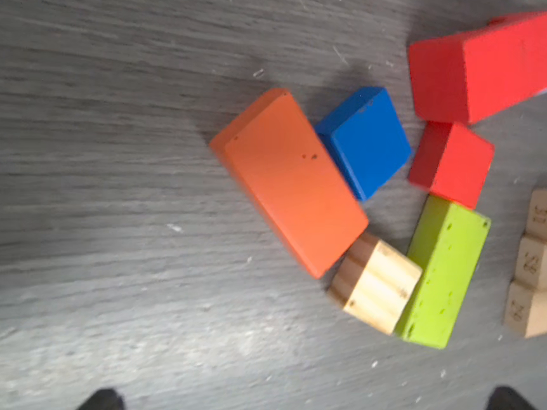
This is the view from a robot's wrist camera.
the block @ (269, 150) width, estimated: 3.0 cm
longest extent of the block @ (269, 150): 6.1 cm
